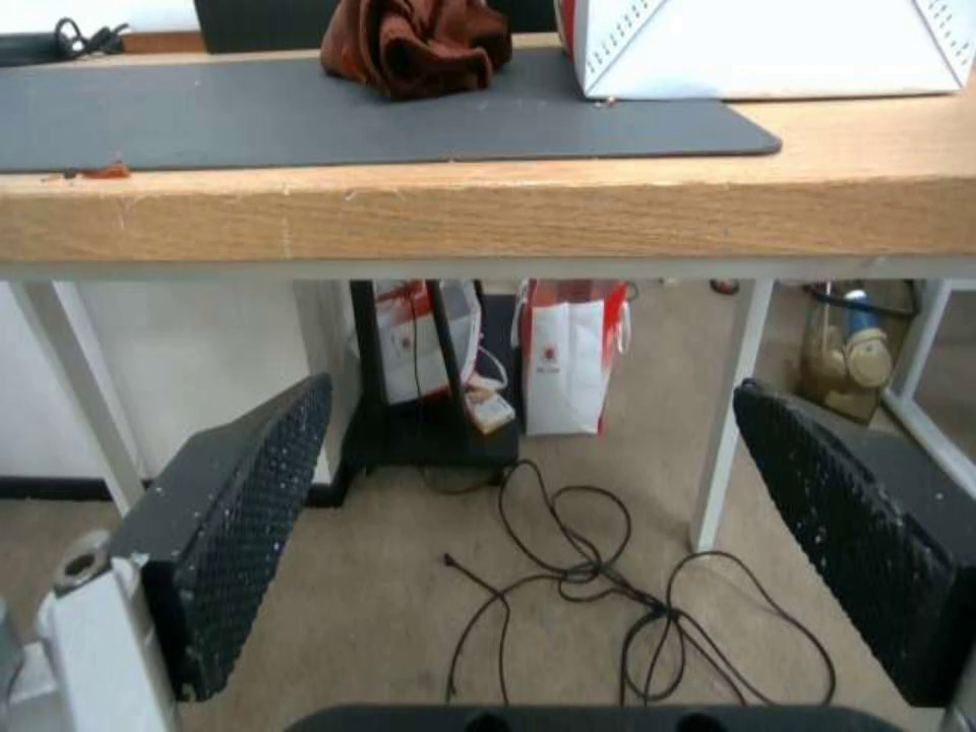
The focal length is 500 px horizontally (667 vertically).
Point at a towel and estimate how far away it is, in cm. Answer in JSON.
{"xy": [412, 49], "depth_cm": 28.1}
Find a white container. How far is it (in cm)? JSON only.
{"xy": [638, 49], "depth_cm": 25.6}
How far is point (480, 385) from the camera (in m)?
1.285
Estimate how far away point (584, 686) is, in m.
0.878
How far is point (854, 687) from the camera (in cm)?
85.7
